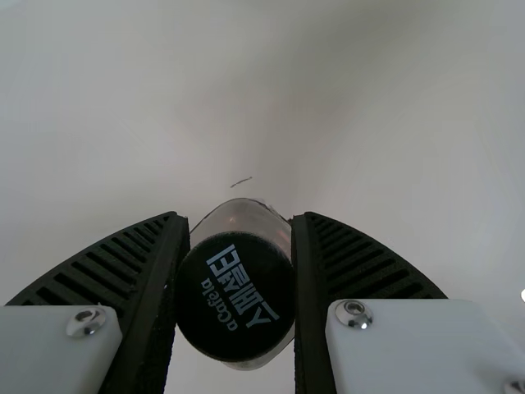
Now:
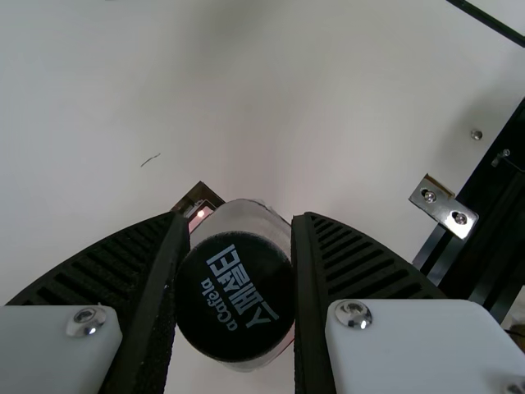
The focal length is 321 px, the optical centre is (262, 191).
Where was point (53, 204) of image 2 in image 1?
[131, 208]
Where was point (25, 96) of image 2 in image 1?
[125, 85]
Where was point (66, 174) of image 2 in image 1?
[150, 178]
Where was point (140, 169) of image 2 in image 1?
[228, 191]
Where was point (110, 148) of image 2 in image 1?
[200, 160]
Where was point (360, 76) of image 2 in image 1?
[489, 139]
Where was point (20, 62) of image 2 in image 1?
[127, 48]
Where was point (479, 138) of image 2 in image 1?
out of view
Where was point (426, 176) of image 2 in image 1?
out of view
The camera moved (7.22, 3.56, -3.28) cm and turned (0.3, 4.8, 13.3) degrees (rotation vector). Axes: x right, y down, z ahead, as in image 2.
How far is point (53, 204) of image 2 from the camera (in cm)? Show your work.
In image 1: (131, 208)
Lens distortion: small
Corrected for the turn = (131, 208) rotated by (-0.3, -4.8, -13.3) degrees = (107, 244)
Shift in x = 107 − 53 = 54 px
Pixels from centre = 107 − 262 = -155 px
Depth = (focal length × move right − pixels from centre × move ahead) / shift = (321 × 7.22 − (-155) × (-3.28)) / 54 = (2317.62 − 508.4) / 54 = 1809.22 / 54 = 33.5 cm
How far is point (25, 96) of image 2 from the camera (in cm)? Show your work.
In image 1: (125, 85)
Lens distortion: small
Corrected for the turn = (125, 85) rotated by (-0.3, -4.8, -13.3) degrees = (71, 121)
Shift in x = 71 − 25 = 46 px
Pixels from centre = 71 − 262 = -191 px
Depth = (focal length × move right − pixels from centre × move ahead) / shift = (321 × 7.22 − (-191) × (-3.28)) / 46 = (2317.62 − 626.48) / 46 = 1691.14 / 46 = 36.8 cm
